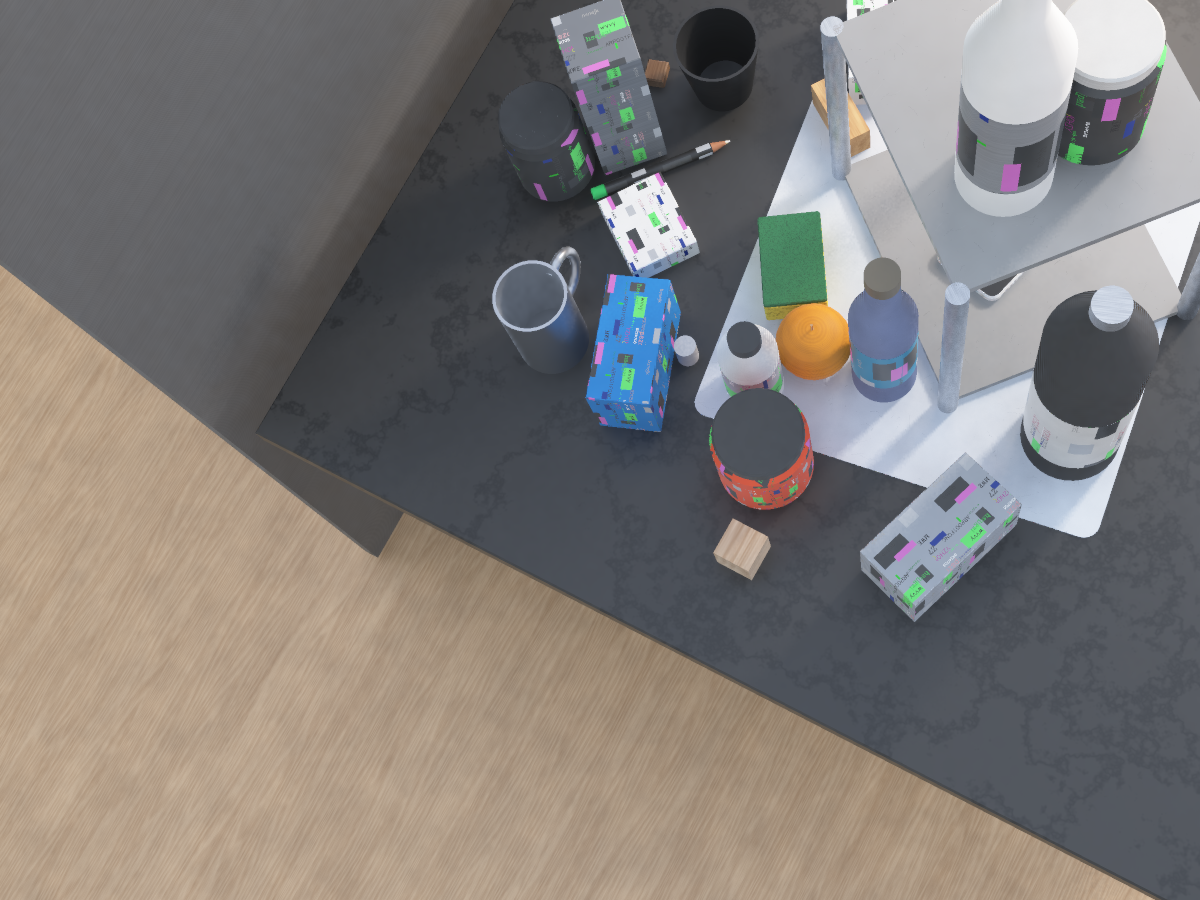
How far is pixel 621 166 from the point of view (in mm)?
1646

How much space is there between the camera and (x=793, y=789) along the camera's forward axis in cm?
205.7

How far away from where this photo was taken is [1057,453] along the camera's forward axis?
4.663 feet

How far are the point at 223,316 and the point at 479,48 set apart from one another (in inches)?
18.28

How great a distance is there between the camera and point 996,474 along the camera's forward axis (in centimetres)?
149.7

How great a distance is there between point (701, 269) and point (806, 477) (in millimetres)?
246

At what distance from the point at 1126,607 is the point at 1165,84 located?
449 mm

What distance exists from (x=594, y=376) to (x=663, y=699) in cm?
73.0

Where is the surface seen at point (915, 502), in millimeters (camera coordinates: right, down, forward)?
(273, 45, 1428)

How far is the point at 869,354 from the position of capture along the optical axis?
1423mm

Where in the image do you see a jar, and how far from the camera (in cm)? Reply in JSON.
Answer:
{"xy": [546, 141], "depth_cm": 154.8}

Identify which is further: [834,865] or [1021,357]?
[834,865]

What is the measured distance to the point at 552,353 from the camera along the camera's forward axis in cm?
155.0

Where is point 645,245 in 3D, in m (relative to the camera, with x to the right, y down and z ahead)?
(0.044, -0.197, 1.593)

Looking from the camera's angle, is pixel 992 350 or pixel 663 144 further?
pixel 663 144

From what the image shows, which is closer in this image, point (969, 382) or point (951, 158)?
point (951, 158)

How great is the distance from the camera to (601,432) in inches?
61.97

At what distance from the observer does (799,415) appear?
1437 mm
